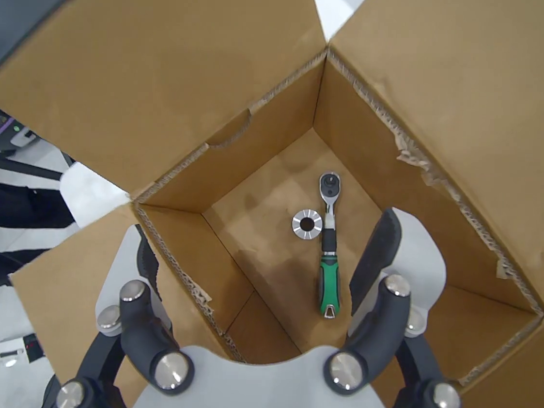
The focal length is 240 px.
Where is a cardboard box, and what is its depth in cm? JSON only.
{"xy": [190, 75], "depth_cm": 18.3}
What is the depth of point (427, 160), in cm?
18.6
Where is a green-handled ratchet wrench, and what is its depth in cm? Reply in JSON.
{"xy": [329, 180], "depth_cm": 32.5}
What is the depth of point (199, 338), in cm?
19.2
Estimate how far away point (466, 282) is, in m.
0.246
